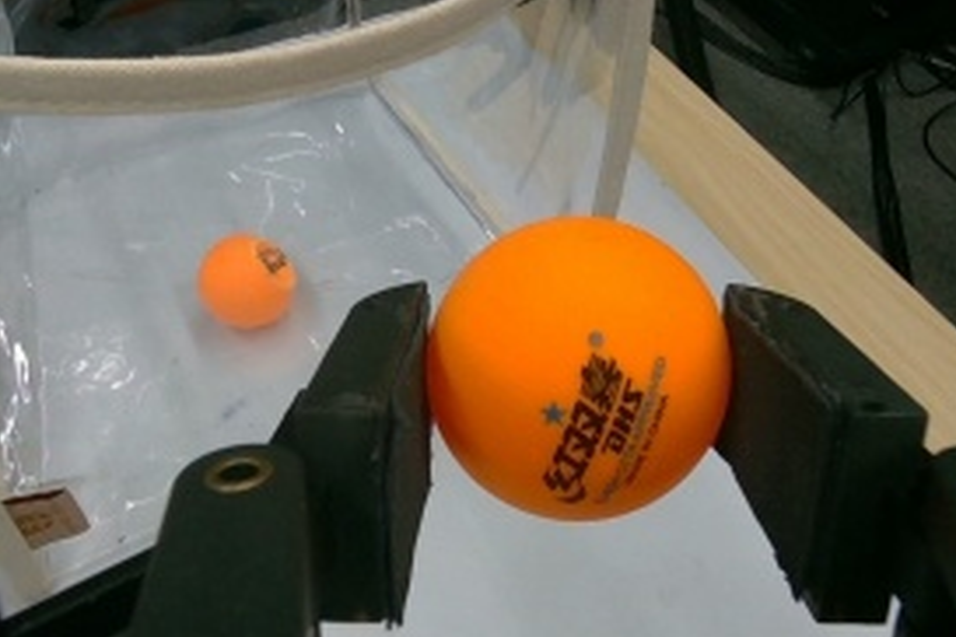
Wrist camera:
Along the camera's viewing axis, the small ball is 12 inches out.
